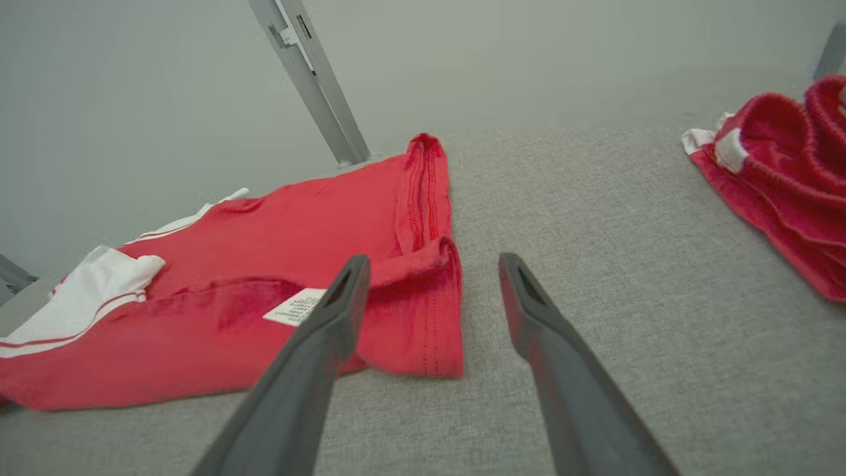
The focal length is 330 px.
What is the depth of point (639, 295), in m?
0.16
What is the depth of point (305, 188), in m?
0.35
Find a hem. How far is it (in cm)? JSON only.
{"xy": [429, 313], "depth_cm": 17.3}
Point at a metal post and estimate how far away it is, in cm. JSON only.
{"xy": [317, 86], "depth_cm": 59.8}
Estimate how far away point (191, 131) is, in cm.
63.9
